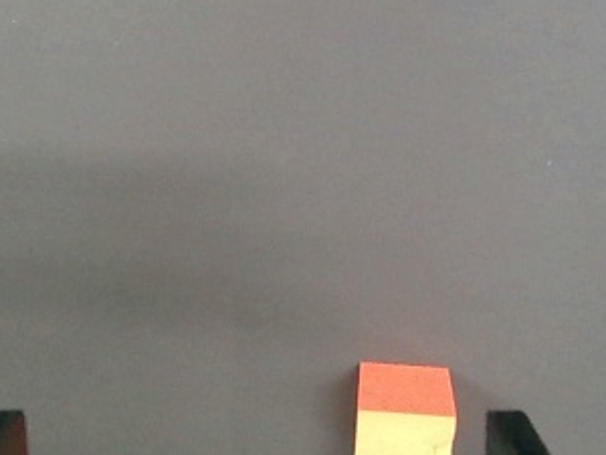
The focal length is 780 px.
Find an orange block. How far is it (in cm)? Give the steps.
Pixel: (405, 429)
Endpoints: (356, 430), (452, 436)
Apparent size = sqrt((452 - 356)**2 + (436 - 430)**2) = 96 px
Real size ~ 5.8 cm
Depth = focal length * real size / apparent size = 780 * 5.8 / 96 = 47.1 cm
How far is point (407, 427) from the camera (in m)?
0.47
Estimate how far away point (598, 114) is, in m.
0.48
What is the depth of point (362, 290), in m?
0.52
